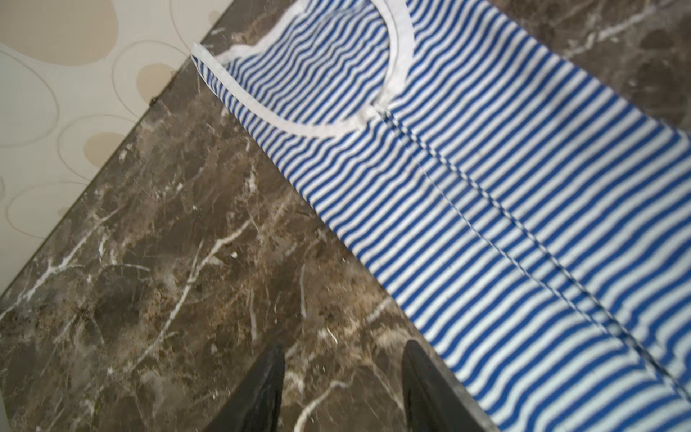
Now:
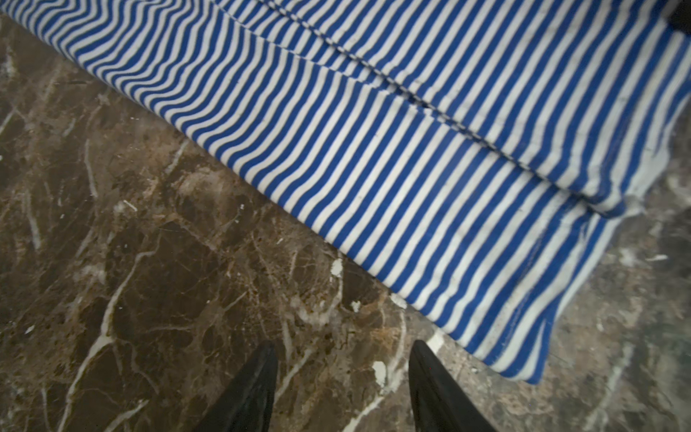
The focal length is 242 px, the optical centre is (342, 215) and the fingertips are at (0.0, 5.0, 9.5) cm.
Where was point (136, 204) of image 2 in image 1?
[337, 336]
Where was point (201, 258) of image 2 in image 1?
[388, 410]
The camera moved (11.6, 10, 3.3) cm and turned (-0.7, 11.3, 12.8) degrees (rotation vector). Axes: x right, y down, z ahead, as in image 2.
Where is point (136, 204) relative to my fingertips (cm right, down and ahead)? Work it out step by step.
In image 1: (337, 336)
Lens distortion: small
Corrected for the turn = (337, 336) rotated by (0.7, -11.3, -12.8) degrees = (316, 337)
Disparity in x = 316 - 136 = 180 px
Pixels from centre = 316 - 342 = -26 px
Depth = (focal length × move right - pixels from centre × move ahead) / disparity = (242 × 11.6 - (-26) × 3.3) / 180 = (2807.2 - (-85.8)) / 180 = 2893 / 180 = 16.1 cm
Right of the camera = (x - centre x) × depth / focal length = (136 - 342) × 16.1 / 242 = -13.7 cm
Down from the camera = (y - centre y) × depth / focal length = (204 - 215) × 16.1 / 242 = -0.7 cm
Offset = (right, down, depth) - fingertips = (-13.7, -0.7, 16.1) - (0.0, 5.0, 9.5) = (-13.7, -5.7, 6.6) cm
Between the fingers? no
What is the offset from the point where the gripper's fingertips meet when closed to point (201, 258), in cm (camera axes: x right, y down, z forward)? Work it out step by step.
In image 1: (388, 410)
Lens distortion: small
Corrected for the turn = (388, 410) rotated by (0.7, -11.3, -12.8) degrees = (380, 390)
Disparity in x = 380 - 201 = 179 px
Pixels from centre = 380 - 342 = 38 px
Depth = (focal length × move right - pixels from centre × move ahead) / disparity = (242 × 11.6 - 38 × 3.3) / 179 = (2807.2 - 125.4) / 179 = 2681.8 / 179 = 15.0 cm
Right of the camera ≈ -8.7 cm
Down from the camera ≈ 2.5 cm
Offset = (right, down, depth) - fingertips = (-8.7, 2.5, 15.0) - (0.0, 5.0, 9.5) = (-8.7, -2.5, 5.5) cm
Between the fingers? no
